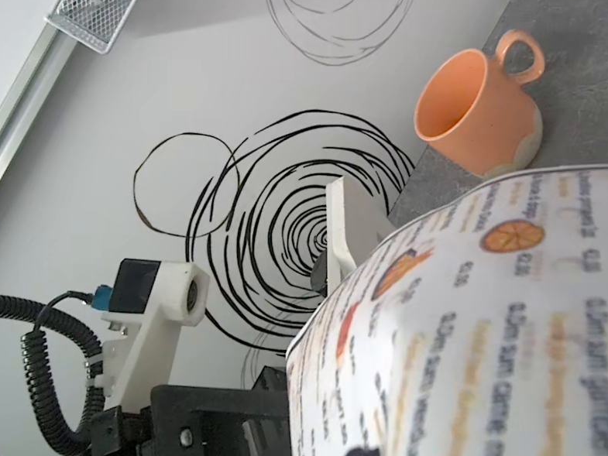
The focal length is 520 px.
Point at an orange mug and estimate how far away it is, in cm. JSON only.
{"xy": [480, 124], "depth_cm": 44.3}
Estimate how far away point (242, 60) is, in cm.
59.3
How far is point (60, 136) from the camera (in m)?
0.536
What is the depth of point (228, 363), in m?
0.676
